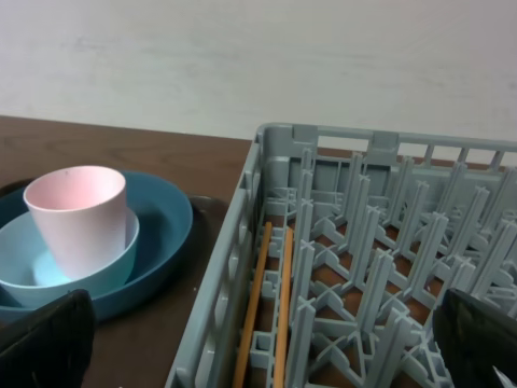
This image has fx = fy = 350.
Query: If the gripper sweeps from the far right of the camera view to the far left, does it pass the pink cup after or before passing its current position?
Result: after
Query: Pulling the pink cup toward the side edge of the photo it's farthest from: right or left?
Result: right
